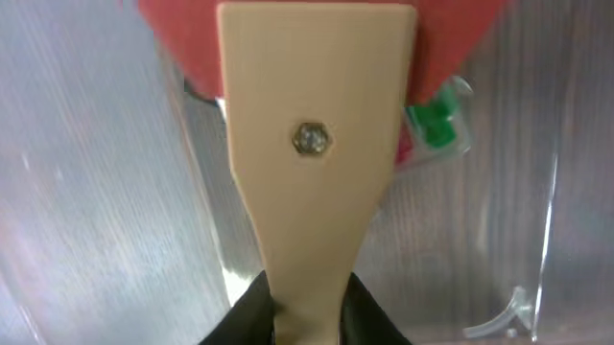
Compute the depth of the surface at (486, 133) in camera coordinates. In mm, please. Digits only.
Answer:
137
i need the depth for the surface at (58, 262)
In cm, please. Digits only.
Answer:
17.4
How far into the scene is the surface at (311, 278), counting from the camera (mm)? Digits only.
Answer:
77
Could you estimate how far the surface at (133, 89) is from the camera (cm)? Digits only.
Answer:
14.2
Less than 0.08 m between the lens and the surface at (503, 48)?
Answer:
No
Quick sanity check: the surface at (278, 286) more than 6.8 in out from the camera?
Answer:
No
